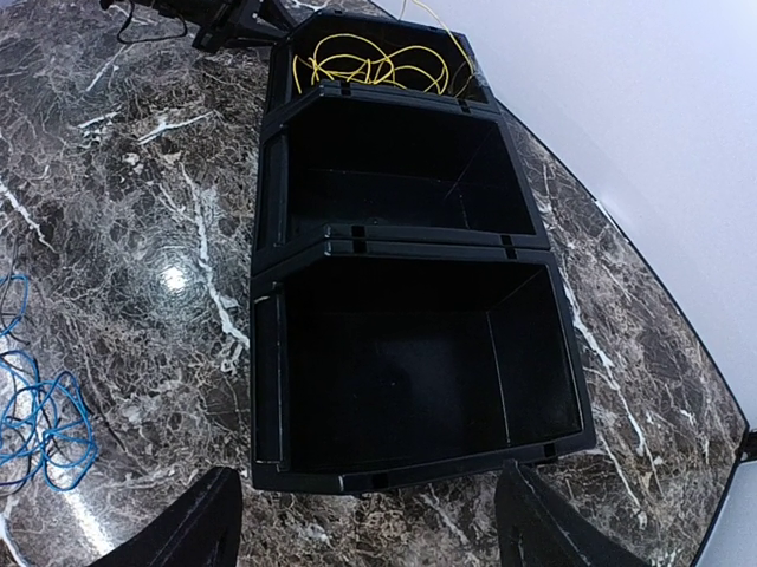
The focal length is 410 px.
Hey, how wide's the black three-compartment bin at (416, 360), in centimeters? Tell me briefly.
About 17.8cm.
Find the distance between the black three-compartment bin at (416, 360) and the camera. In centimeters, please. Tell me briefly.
Maybe 26.6cm.
